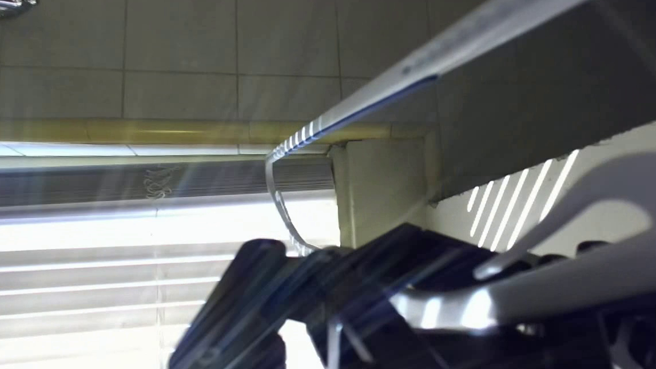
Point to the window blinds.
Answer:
(103, 282)

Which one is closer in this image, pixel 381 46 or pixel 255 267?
pixel 255 267

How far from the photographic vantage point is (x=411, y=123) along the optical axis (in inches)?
18.50

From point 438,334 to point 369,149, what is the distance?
0.383 meters

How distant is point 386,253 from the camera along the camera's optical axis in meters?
0.130

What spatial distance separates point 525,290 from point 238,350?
2.77 inches

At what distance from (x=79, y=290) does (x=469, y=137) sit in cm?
43.9

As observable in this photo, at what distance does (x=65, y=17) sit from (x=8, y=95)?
0.094 m

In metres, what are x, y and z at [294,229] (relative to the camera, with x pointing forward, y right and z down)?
(0.450, -0.036, 0.048)

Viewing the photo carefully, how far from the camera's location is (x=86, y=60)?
16.20 inches

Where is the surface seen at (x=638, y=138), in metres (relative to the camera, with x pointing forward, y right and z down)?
(0.198, 0.146, -0.022)

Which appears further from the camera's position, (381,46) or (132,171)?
(381,46)

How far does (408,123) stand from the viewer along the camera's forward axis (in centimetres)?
46.9

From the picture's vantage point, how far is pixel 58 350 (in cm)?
38.9

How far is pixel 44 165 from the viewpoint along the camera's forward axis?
41.3 cm

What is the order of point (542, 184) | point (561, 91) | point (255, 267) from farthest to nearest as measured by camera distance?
point (561, 91), point (542, 184), point (255, 267)

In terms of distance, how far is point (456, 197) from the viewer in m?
0.373

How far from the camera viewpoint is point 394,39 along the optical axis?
0.484 m
